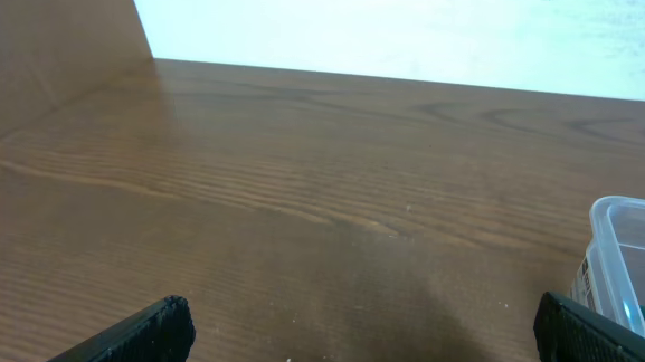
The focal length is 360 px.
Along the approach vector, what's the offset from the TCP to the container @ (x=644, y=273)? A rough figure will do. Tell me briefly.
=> Approx. 5 in.
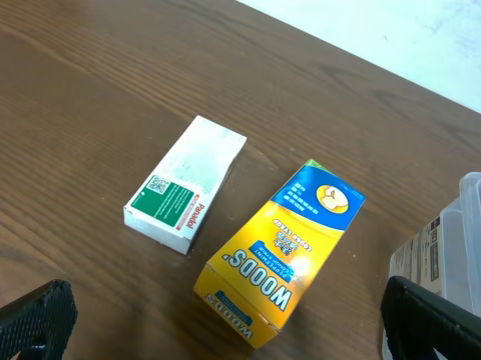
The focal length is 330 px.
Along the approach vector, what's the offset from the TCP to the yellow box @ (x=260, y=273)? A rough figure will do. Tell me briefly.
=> Approx. 3 in.
